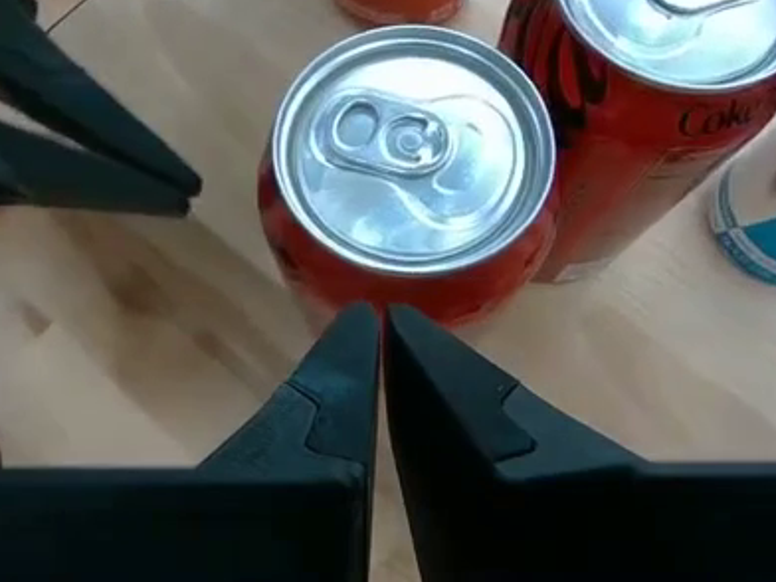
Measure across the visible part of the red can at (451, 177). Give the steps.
Actual span ≈ 5.4 cm
Edges: (266, 151), (553, 192)
Span in pixels = √((553 − 266)² + (192 − 151)²) = 290 px
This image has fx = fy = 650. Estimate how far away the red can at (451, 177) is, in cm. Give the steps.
Depth = focal length × actual span ÷ span in pixels = 650 × 5.4 ÷ 290 = 12.1 cm
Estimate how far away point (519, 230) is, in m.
0.117
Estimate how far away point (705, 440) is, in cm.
21.8
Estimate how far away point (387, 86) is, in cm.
13.1
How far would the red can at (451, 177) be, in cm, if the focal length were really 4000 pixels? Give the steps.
Depth = focal length × actual span ÷ span in pixels = 4000 × 5.4 ÷ 290 = 74.5 cm
